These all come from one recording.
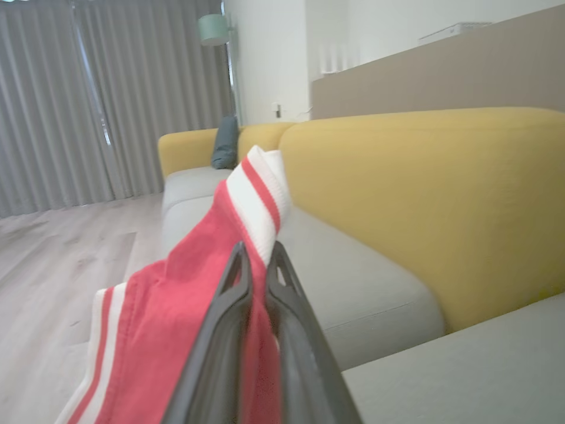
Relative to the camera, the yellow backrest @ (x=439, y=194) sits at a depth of 0.63 m.
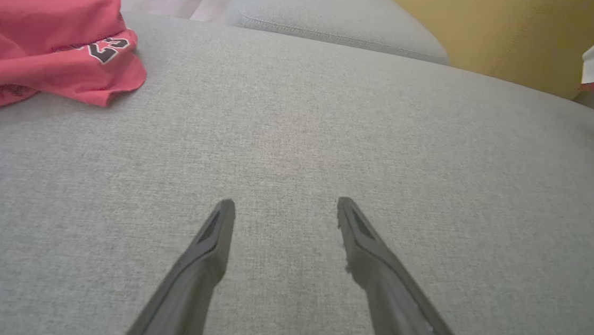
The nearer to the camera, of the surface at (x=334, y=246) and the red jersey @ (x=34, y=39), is the surface at (x=334, y=246).
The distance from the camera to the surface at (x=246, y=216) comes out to 0.16 m.
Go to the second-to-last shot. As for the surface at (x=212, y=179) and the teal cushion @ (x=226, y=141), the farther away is the teal cushion @ (x=226, y=141).
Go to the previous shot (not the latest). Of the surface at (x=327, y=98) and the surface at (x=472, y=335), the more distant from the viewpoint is the surface at (x=327, y=98).
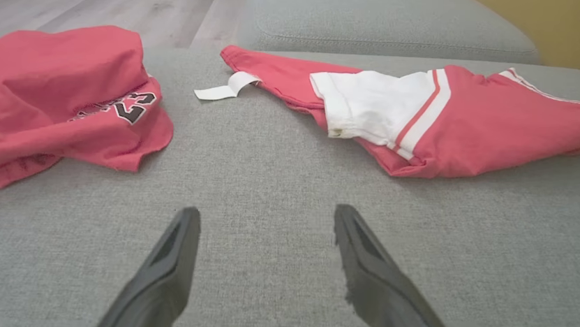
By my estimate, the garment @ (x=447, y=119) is 0.25 m from the camera.
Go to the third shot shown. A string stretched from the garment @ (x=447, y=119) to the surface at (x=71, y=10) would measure 2.11 m.
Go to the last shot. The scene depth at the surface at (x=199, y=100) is 0.30 m.
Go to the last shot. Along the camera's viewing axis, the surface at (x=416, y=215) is 0.21 m out.
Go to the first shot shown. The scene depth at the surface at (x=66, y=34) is 2.69 m.
